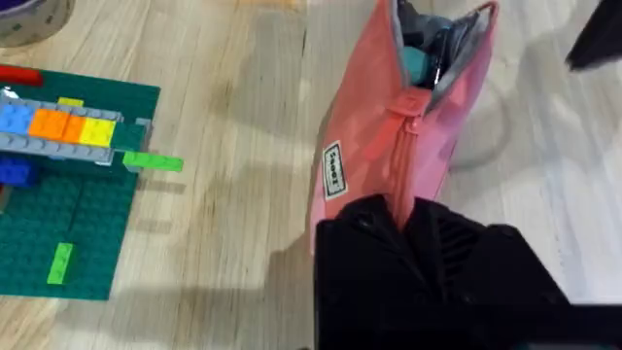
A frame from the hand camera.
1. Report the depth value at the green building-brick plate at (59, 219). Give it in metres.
The green building-brick plate at (59, 219) sits about 0.229 m away.
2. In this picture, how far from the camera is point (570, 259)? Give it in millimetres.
Its depth is about 295 mm.
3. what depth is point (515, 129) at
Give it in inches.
It's about 13.2 in away.
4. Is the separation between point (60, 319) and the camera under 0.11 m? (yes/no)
No.
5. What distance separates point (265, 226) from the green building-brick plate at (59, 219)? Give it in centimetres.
About 13.3 cm, straight-line.
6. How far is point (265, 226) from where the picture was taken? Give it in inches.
Close to 10.1 in.
